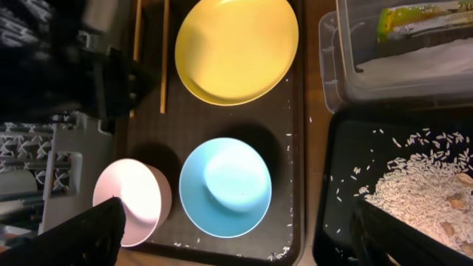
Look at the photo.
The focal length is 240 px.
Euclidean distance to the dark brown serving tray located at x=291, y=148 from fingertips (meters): 0.234
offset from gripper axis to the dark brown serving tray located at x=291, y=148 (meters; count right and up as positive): [0.074, -0.079]
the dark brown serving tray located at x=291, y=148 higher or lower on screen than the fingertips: higher
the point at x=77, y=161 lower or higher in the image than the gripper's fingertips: higher
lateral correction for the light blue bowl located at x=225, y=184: left
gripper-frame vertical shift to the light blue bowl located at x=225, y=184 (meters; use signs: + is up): -0.135
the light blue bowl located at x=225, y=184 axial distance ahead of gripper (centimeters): 20.4
